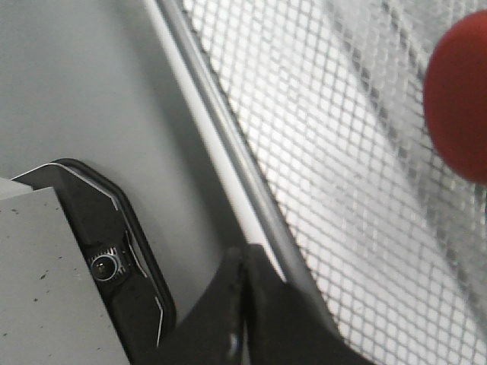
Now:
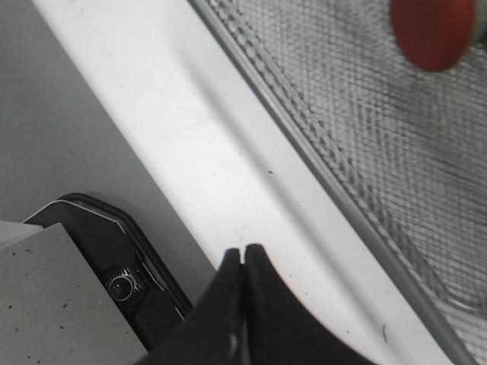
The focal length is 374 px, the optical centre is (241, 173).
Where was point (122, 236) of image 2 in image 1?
[114, 212]
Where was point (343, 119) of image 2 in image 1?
hidden
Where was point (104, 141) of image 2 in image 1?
[112, 110]
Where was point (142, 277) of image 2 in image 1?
[128, 259]
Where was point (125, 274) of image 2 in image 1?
[110, 254]
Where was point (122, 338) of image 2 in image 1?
[97, 321]
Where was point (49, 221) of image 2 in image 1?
[40, 183]
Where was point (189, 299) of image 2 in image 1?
[170, 290]
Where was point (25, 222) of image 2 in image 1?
[13, 180]
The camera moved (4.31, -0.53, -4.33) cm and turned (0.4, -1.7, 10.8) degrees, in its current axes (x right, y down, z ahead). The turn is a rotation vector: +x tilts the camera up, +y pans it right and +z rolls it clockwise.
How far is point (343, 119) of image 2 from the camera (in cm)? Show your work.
Same point in image 1: hidden, so can't triangulate
Depth by eye ≈ 23.7 cm
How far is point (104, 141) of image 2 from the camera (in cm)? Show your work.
Same point in image 1: (112, 110)
Lens distortion: small
Without the rotation = (112, 110) rotated by (-0.4, 1.7, -10.8) degrees = (115, 137)
Shift in x = 115 - 104 = 11 px
Pixels from centre = 115 - 241 = -126 px
Depth = (focal length · move right - pixels from centre · move ahead) / shift = (374 · 4.31 - (-126) · (-4.33)) / 11 = (1611.94 - 545.58) / 11 = 1066.36 / 11 = 96.9 cm
